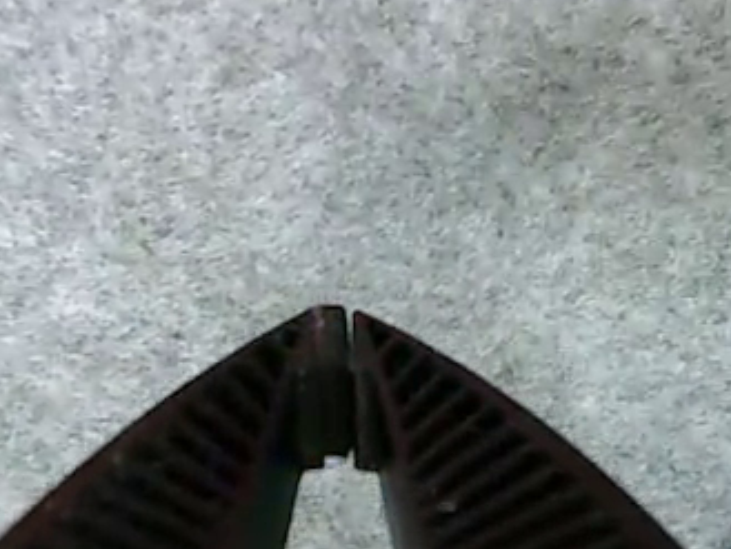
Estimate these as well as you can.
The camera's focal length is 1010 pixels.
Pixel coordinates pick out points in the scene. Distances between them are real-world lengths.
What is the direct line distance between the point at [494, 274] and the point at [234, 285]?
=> approx. 4.6 cm
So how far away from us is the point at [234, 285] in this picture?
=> approx. 18.0 cm
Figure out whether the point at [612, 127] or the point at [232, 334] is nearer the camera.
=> the point at [612, 127]
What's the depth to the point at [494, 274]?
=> approx. 17.8 cm
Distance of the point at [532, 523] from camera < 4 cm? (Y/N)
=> N
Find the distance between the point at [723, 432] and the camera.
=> approx. 20.0 cm
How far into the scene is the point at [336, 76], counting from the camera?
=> approx. 15.5 cm
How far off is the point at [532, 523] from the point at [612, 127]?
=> approx. 8.4 cm
